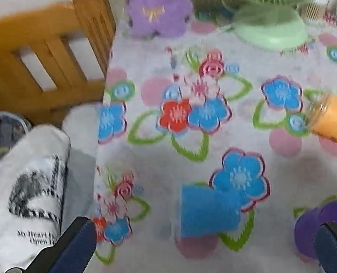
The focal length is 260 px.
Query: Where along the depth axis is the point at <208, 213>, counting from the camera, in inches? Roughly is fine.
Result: ~11 inches
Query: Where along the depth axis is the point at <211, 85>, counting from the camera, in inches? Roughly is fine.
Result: ~18 inches
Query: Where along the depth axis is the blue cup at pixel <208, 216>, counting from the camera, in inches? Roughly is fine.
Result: ~11 inches
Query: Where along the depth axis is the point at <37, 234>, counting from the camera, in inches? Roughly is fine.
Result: ~17 inches
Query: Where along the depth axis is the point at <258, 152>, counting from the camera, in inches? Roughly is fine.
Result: ~15 inches
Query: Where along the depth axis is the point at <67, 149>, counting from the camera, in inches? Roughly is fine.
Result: ~25 inches
